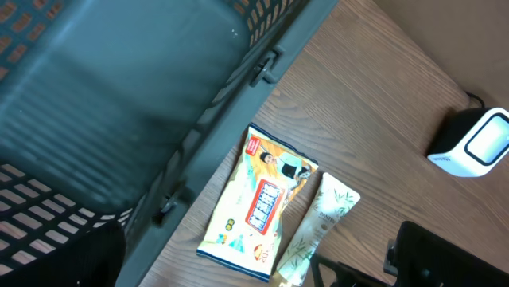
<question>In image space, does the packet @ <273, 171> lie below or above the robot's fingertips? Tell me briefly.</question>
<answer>In the image, the packet @ <273, 171> is above the robot's fingertips.</answer>
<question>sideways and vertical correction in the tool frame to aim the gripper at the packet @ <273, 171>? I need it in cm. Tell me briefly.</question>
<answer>Go 2.7 cm to the right and 14.1 cm down.</answer>
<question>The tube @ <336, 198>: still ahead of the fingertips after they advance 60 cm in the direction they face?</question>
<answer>No.</answer>
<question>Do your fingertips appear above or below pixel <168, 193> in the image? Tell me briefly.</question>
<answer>The fingertips appear below pixel <168, 193> in the image.</answer>
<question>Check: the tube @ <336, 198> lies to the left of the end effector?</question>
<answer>No.</answer>
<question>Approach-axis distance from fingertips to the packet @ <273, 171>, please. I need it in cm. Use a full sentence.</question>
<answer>Ignoring sideways offset, the packet @ <273, 171> is ahead of the fingertips along the gripper's axis by 27.1 cm.</answer>
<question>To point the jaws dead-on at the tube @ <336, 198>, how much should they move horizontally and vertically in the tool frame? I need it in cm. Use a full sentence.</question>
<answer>Move the gripper 13.8 cm to the right and 20.4 cm down.</answer>
